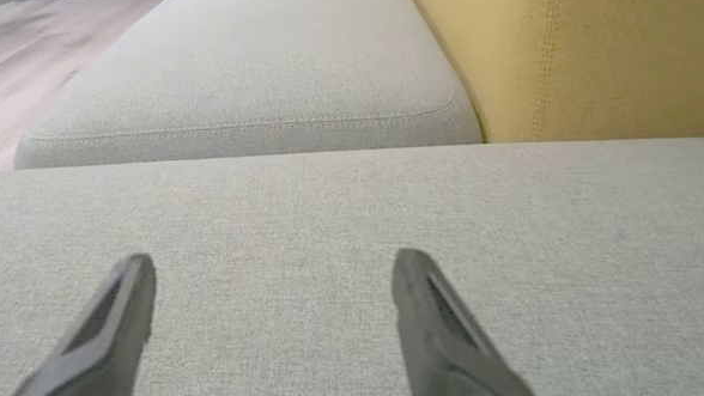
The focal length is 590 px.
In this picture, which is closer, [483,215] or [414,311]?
[414,311]

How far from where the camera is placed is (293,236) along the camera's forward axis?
0.353 m

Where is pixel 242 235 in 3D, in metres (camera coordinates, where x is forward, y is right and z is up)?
(0.355, -0.067, -0.023)

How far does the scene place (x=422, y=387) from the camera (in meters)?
0.089

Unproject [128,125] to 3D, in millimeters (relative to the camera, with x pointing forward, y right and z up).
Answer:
(663, -260, 86)

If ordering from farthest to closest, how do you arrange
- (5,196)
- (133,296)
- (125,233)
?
(5,196) → (125,233) → (133,296)

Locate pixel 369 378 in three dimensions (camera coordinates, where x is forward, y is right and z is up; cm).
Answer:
(25.6, 0.7, -7.8)

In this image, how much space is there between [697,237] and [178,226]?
29.9cm

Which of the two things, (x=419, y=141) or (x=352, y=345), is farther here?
(x=419, y=141)

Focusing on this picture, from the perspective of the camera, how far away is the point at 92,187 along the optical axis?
443 mm

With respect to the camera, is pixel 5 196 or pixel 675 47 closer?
pixel 5 196

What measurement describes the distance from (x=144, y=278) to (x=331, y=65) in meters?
0.662

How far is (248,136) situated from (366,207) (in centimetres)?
31.0

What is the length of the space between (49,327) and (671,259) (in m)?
0.325

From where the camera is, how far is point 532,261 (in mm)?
328

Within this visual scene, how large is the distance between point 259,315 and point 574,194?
0.221m

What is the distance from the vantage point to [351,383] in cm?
25.3

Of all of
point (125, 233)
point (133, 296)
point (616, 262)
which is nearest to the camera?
point (133, 296)

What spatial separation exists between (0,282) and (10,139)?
1.468m

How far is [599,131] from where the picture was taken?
605 millimetres

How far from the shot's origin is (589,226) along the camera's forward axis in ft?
1.174

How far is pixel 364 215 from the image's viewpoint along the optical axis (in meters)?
0.373

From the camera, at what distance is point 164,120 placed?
0.665 metres
